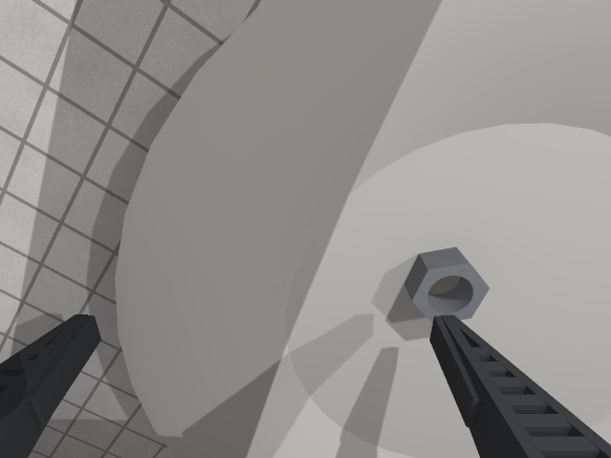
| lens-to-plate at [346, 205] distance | 4.5 inches |
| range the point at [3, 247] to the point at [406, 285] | 5.1 inches |
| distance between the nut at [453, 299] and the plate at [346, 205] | 1.8 inches |
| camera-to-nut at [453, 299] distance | 4.8 inches |
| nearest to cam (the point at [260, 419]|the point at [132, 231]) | the point at [132, 231] |
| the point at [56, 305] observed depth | 5.3 inches |
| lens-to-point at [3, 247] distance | 4.9 inches |
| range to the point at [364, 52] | 3.5 inches |
